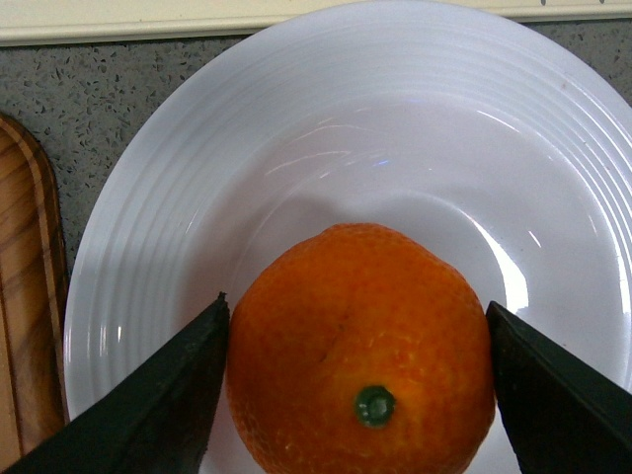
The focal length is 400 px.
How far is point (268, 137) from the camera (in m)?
0.12
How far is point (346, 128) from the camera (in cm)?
13.3
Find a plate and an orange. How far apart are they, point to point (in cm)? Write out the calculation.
Plate: at (394, 148), depth: about 14.1 cm
Orange: at (360, 351), depth: about 7.8 cm
Gap in the image plane: about 5.8 cm
Depth gap = 14.1 - 7.8 = 6.3 cm
Straight-line distance = sqrt(gap in the image plane^2 + depth gap^2) = sqrt(5.8^2 + 6.3^2) = 8.6 cm
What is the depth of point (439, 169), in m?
0.14
